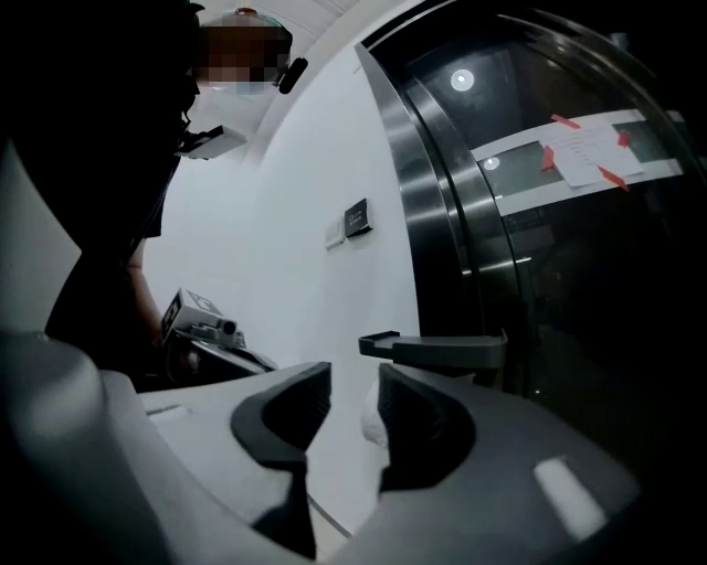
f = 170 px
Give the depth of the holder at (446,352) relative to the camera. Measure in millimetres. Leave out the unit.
138

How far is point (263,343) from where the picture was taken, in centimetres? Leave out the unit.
89.4

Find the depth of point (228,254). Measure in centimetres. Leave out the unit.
165.7

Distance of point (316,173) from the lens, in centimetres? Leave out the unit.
65.6

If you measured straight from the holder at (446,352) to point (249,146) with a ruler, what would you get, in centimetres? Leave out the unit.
401.5

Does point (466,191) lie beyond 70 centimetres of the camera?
no

